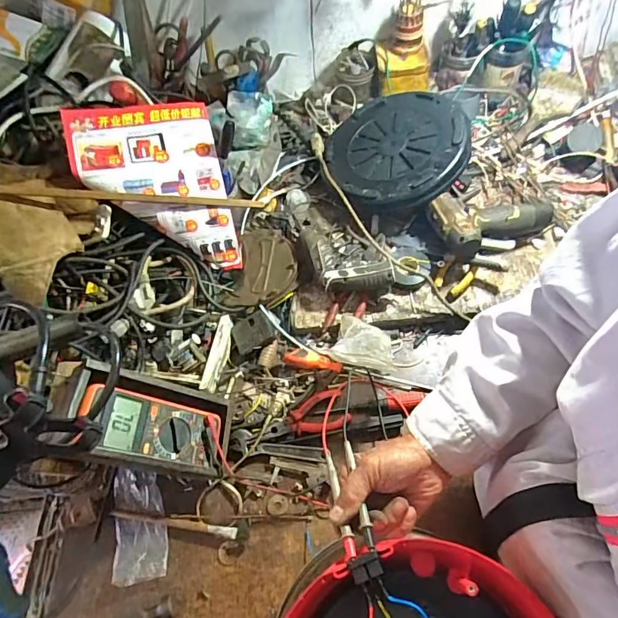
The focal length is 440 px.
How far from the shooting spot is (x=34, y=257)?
0.591m

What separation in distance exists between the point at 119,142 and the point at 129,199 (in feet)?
0.315

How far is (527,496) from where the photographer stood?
15.20 inches

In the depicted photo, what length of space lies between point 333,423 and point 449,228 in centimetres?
33.6

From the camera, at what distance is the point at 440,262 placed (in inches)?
26.33

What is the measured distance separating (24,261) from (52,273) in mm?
32

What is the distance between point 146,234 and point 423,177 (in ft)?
1.430

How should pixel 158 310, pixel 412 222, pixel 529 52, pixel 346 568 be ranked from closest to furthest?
pixel 346 568
pixel 158 310
pixel 412 222
pixel 529 52

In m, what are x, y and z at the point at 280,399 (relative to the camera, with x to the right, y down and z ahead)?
(-0.039, 0.129, 0.627)

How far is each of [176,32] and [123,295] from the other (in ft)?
1.677

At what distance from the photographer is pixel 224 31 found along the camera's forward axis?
826 mm

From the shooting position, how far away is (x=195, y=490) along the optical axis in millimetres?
596

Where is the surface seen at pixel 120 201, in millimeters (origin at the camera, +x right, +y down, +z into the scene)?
(-270, -154, 655)

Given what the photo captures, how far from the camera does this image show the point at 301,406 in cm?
62.8

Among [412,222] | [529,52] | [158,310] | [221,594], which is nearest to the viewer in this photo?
[221,594]

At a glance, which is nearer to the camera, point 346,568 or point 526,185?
point 346,568

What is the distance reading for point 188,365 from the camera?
2.113 ft

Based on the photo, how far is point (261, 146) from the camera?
2.507ft

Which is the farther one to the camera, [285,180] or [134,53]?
[285,180]

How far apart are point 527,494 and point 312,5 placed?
81.0 centimetres

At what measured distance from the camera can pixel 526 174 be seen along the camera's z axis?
774mm

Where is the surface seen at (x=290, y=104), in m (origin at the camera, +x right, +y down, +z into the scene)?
(-0.037, -0.415, 0.913)
